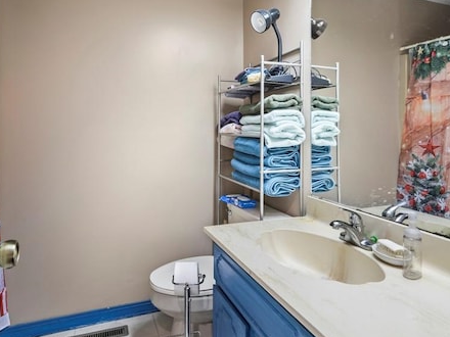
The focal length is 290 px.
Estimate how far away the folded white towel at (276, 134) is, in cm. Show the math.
Opposite edges: (240, 136), (304, 131)
True size: about 30.0 cm
Size in the image = sqrt((304 - 240)^2 + (136 - 131)^2) = 64 px
Depth = focal length * true size / size in the image = 290 * 30.0 / 64 = 135.9 cm
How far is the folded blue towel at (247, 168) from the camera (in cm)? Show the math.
Opposite edges: (230, 164), (259, 172)
True size: about 15.8 cm
Size in the image = sqrt((259 - 230)^2 + (172 - 164)^2) = 30 px
Depth = focal length * true size / size in the image = 290 * 15.8 / 30 = 152.7 cm
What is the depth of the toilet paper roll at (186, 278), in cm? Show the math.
Opposite edges: (190, 260), (190, 295)
True size: about 15.7 cm
Size in the image = 295 - 260 = 35 px
Depth = focal length * true size / size in the image = 290 * 15.7 / 35 = 130.1 cm
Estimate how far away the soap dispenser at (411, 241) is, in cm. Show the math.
Opposite edges: (412, 211), (412, 279)
True size: about 20.2 cm
Size in the image = 279 - 211 = 68 px
Depth = focal length * true size / size in the image = 290 * 20.2 / 68 = 86.1 cm
